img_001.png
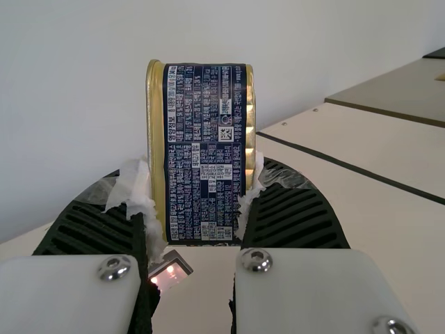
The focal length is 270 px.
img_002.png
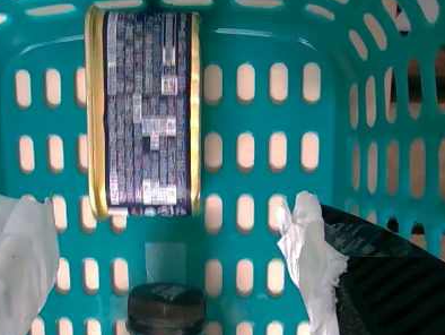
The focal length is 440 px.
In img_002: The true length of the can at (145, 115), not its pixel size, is 92 mm.
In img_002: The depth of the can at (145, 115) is 200 mm.
